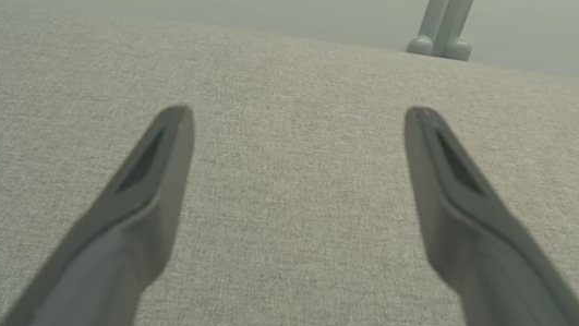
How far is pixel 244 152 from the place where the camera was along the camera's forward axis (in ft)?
0.995

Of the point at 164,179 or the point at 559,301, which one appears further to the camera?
the point at 164,179

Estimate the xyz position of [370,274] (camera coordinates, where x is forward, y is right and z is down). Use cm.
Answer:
(25.3, 3.7, 5.0)

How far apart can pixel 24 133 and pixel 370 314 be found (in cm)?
20.0

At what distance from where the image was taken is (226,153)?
0.301 meters

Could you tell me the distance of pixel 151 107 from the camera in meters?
0.324

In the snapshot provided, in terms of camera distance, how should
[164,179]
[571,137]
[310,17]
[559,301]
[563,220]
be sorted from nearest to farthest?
[559,301]
[164,179]
[563,220]
[571,137]
[310,17]

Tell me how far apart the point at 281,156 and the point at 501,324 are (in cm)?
23.6

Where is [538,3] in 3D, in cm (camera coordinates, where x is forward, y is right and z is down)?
(74.7, 35.7, -22.6)

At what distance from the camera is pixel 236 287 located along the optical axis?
0.236m

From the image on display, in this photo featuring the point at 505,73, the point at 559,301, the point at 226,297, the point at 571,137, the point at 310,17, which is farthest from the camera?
the point at 310,17

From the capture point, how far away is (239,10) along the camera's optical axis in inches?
28.24

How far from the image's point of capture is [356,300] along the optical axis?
242 millimetres

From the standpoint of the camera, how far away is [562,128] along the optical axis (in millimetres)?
381

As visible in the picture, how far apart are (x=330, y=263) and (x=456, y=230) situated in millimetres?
171

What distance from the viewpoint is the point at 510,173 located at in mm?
327

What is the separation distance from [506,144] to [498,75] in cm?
11.1

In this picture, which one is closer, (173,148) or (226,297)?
(173,148)

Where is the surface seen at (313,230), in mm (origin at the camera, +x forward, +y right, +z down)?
(267, 12, 33)

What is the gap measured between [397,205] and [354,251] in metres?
0.043

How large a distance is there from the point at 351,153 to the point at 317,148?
0.020 metres

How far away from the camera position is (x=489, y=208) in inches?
3.43

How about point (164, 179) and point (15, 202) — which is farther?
point (15, 202)
